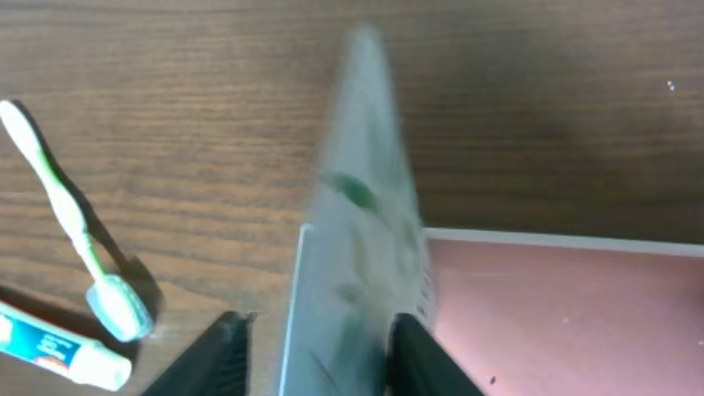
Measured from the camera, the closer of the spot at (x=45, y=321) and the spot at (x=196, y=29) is the spot at (x=45, y=321).
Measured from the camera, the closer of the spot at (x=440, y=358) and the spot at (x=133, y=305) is the spot at (x=440, y=358).
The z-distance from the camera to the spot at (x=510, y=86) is 290 millimeters.
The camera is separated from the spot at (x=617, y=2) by 299 millimeters.
